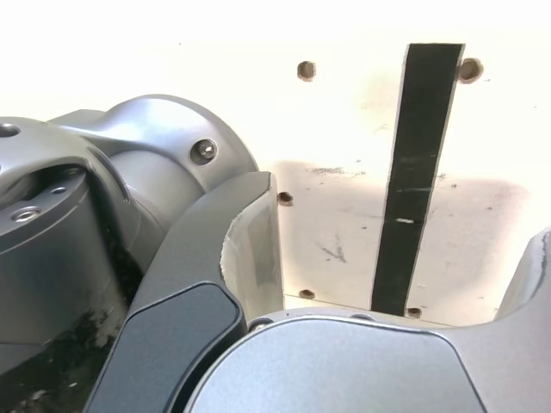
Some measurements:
Would you say the narrow straight black strip is wider than 1 cm? (Y/N) Answer: Y.
Please tell me the depth of the narrow straight black strip as seen from the camera. Answer in a sentence. Answer: As far as I can tell, the narrow straight black strip is 16.1 cm from the camera.
